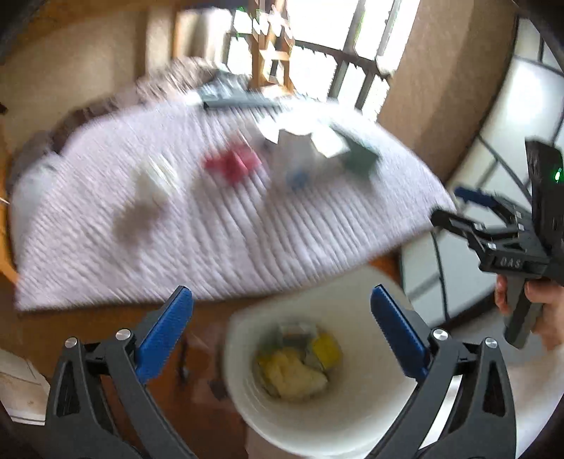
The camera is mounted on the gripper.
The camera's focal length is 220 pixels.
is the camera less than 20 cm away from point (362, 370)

no

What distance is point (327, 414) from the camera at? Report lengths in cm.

I'd say 29.3 cm.

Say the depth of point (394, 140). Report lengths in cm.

47.1 cm or so.

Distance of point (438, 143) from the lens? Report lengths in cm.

Somewhere near 85.4 cm.

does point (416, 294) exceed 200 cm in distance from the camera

no

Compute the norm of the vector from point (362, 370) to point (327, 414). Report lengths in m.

About 0.112 m.

